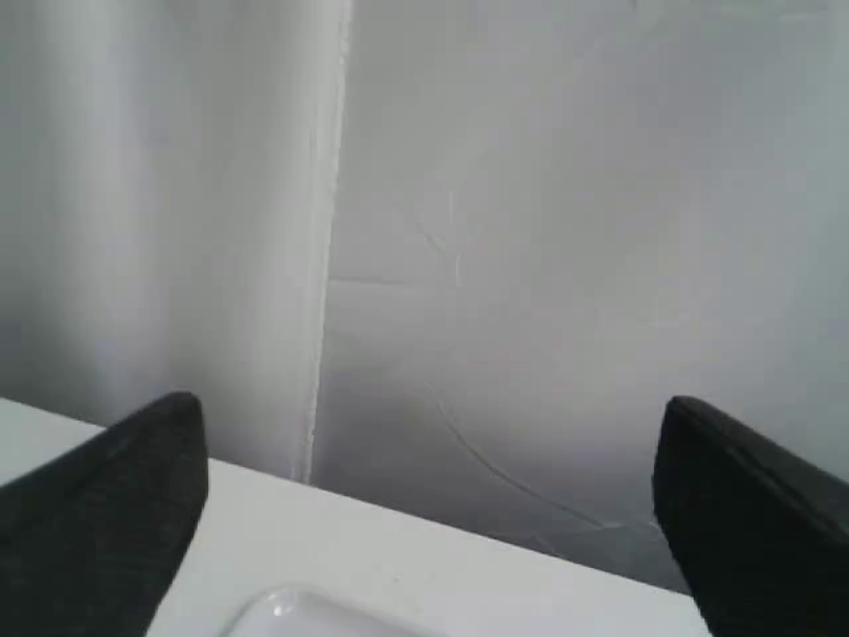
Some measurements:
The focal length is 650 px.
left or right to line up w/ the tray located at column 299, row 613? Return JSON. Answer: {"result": "left"}
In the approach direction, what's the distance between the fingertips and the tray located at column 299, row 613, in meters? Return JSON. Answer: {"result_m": 0.248}
